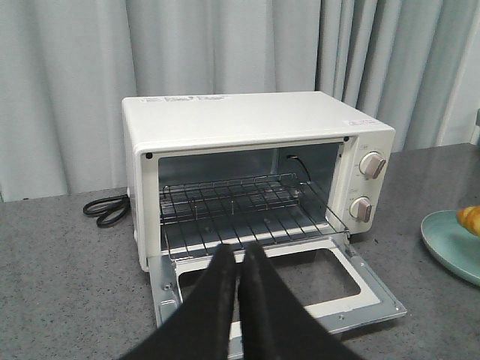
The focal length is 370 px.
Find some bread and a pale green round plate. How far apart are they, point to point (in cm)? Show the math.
Bread: at (467, 215), depth ≈ 53.6 cm
Pale green round plate: at (454, 247), depth ≈ 61.3 cm
Difference in the image plane ≈ 6.7 cm
Depth difference = 61.3 − 53.6 = 7.7 cm
Straight-line distance = √(difference in the image plane² + depth difference²) = √(6.7² + 7.7²) = 10.2 cm
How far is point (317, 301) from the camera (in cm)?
49.6
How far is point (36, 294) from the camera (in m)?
0.479
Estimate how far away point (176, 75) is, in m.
0.681
